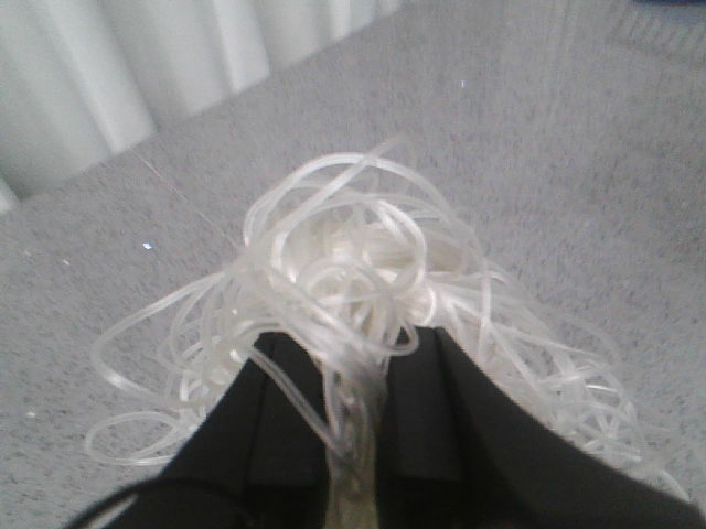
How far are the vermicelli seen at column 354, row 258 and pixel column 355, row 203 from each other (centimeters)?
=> It comes to 1.4 cm.
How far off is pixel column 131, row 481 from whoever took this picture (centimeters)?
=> Around 28.0 cm.
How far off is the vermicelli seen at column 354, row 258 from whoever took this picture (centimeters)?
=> Roughly 13.1 cm from the viewpoint.
